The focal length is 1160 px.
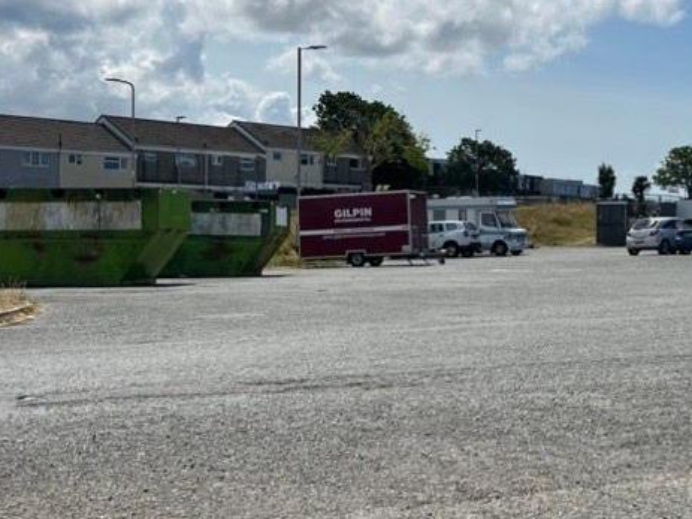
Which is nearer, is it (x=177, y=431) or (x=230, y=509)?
(x=230, y=509)

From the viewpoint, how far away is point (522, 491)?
228 inches

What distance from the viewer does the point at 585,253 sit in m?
49.4

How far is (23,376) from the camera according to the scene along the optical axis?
33.0 ft

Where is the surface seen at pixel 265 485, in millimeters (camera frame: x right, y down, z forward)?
(-417, 1170, 6035)

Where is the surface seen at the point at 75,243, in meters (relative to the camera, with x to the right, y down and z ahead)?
(-5.68, -0.35, 24.57)

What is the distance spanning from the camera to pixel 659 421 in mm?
7420

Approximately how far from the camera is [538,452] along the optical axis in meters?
6.62

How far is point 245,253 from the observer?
30030 millimetres

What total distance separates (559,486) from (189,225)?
20.2 m

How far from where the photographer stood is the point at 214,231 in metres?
29.8

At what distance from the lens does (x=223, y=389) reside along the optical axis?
29.6 ft

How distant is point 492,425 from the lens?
7369mm

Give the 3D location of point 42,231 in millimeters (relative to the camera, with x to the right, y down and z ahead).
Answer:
(-6409, -602, 24731)

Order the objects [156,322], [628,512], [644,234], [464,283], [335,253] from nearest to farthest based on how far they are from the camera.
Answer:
[628,512], [156,322], [464,283], [335,253], [644,234]

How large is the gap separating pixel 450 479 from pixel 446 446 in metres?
0.76

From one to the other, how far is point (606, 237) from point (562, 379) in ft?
172

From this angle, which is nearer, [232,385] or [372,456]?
[372,456]

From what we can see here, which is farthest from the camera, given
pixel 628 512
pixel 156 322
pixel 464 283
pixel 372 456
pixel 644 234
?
pixel 644 234

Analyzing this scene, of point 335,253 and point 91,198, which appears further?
point 335,253

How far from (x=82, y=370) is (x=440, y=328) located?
4649 mm

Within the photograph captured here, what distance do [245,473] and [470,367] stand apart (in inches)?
158

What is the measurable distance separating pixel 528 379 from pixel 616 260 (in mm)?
30491
